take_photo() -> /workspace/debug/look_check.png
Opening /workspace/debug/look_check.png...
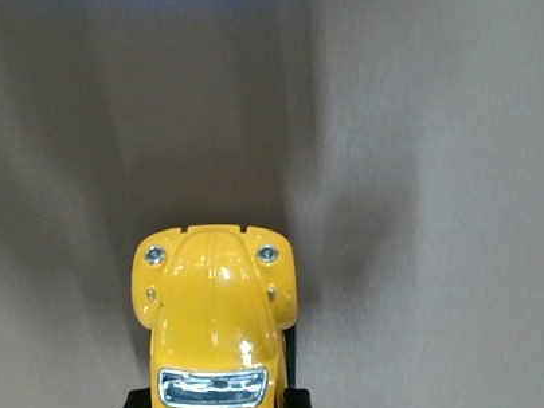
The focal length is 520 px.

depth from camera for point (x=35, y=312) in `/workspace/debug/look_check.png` 6.5 inches
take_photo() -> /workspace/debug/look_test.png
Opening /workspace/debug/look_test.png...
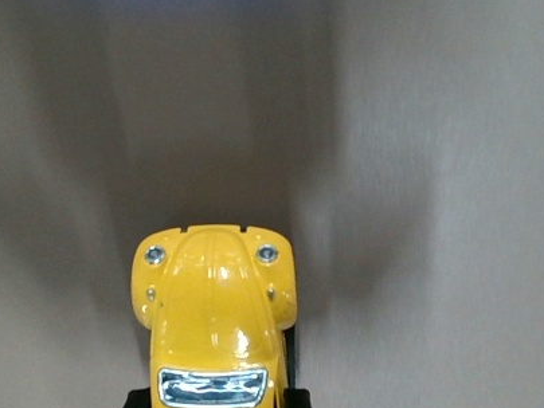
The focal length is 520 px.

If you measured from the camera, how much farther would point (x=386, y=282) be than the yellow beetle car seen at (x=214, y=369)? 1.4 inches
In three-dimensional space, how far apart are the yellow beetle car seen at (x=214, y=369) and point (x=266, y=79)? 3.1 inches
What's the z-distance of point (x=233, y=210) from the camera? 6.2 inches
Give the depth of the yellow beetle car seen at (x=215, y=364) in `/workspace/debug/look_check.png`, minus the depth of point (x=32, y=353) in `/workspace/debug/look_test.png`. -2.1 inches
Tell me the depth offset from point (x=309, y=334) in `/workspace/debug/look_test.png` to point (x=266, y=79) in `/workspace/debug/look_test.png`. -1.0 inches
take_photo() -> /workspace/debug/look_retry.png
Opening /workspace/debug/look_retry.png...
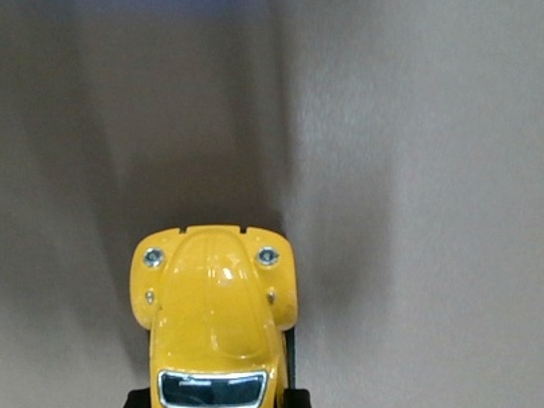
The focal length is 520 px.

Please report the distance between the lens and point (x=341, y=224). 6.3 inches
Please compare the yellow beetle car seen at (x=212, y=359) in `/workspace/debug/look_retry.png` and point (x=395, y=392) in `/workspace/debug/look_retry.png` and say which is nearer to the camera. the yellow beetle car seen at (x=212, y=359) in `/workspace/debug/look_retry.png`
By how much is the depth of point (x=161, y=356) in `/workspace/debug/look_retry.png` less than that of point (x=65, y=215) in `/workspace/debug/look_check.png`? 1.1 inches
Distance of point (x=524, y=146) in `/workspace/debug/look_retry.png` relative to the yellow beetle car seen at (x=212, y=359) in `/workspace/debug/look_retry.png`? 4.2 inches
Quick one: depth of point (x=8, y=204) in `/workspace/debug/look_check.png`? 6.1 inches
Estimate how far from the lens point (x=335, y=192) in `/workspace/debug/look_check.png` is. 6.0 inches
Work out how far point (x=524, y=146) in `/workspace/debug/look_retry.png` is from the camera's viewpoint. 6.1 inches
